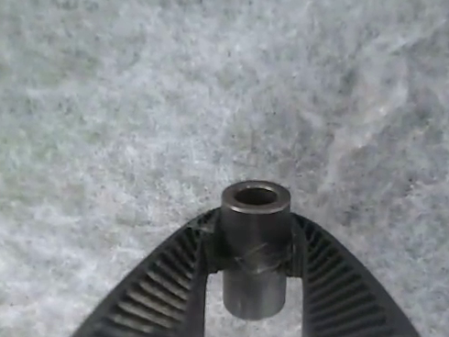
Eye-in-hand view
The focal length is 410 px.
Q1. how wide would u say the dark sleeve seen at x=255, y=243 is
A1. Something like 21 millimeters.

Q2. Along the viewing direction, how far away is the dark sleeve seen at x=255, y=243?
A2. Estimated at 109 millimeters.

